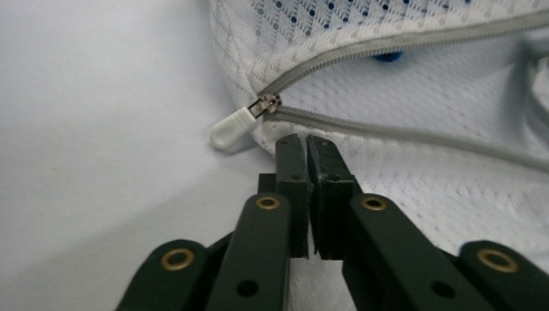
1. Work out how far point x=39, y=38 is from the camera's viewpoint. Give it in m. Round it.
around 0.13 meters
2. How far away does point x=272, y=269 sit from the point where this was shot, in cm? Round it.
around 5 centimeters
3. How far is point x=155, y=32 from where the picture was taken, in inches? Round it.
around 6 inches
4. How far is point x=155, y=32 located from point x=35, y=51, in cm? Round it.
around 5 centimeters
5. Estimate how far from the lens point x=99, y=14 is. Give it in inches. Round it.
around 6 inches
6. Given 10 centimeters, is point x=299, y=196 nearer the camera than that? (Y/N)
Y
